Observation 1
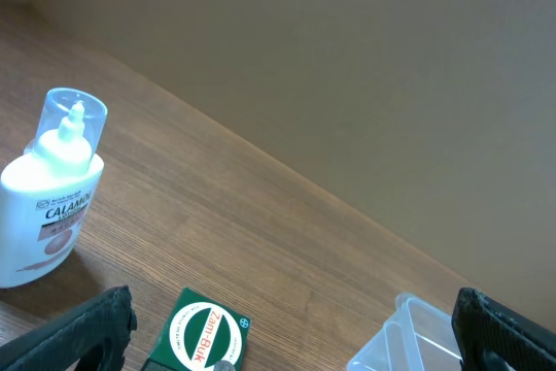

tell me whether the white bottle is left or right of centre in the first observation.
Left.
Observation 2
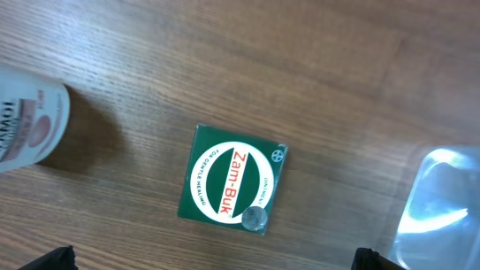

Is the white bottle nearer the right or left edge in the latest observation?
Left.
